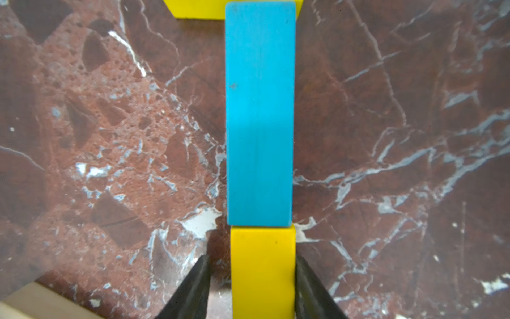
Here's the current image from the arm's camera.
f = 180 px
would 0.04 m of forward travel leave the gripper short of the blue block at x=259, y=23
Answer in JSON.
=> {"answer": false}
how much to move the arm left or right and up or down so it lines up with the blue block at x=259, y=23
[m] Answer in JSON. Positive means right and up.
=> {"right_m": 0.003, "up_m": 0.102}
Compute the displacement from the fingertips to the yellow block at x=263, y=247 in the end-effector frame. [m] Answer in JSON. Positive means right and up and forward.
=> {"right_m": 0.005, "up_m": 0.018, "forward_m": -0.006}
